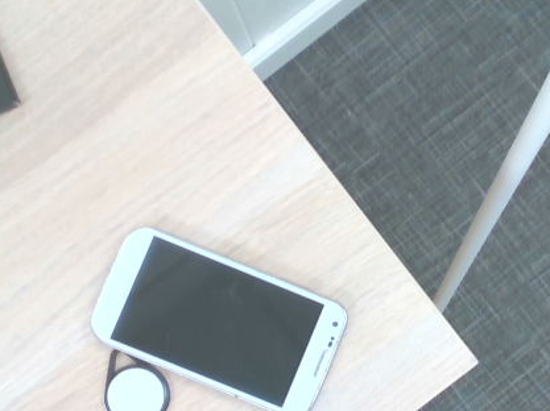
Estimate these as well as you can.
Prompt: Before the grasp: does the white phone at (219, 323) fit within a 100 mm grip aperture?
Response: Yes

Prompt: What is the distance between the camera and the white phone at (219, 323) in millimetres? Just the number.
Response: 442

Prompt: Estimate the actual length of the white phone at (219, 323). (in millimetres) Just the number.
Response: 132

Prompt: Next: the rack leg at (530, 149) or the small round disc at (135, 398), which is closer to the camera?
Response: small round disc

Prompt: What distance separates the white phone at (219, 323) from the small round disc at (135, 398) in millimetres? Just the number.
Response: 62

